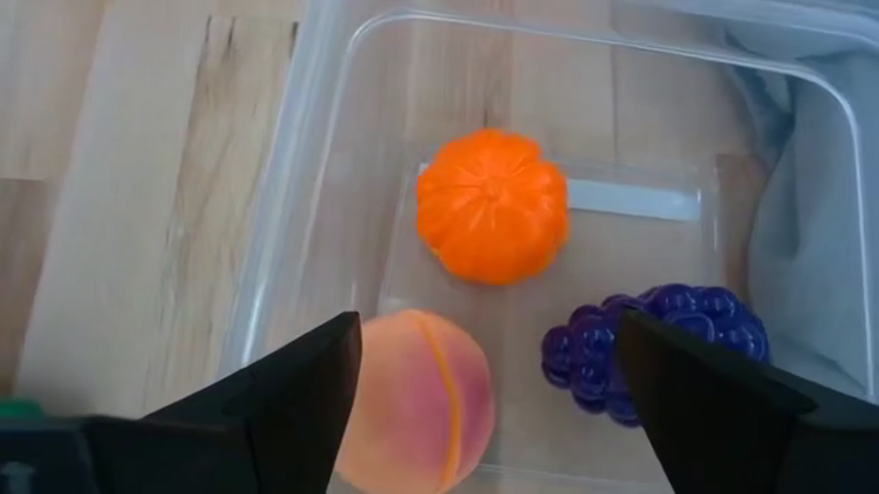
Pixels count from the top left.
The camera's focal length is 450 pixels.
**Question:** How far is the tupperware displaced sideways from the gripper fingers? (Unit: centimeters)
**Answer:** 9.8 cm to the right

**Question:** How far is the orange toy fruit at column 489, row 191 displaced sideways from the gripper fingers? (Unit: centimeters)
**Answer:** 0.4 cm to the right

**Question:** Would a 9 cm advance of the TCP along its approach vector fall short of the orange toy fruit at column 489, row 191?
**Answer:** no

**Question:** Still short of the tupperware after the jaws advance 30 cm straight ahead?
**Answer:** no

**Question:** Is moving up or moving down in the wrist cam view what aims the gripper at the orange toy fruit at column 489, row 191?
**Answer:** up

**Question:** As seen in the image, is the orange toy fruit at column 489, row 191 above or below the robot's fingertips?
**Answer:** above

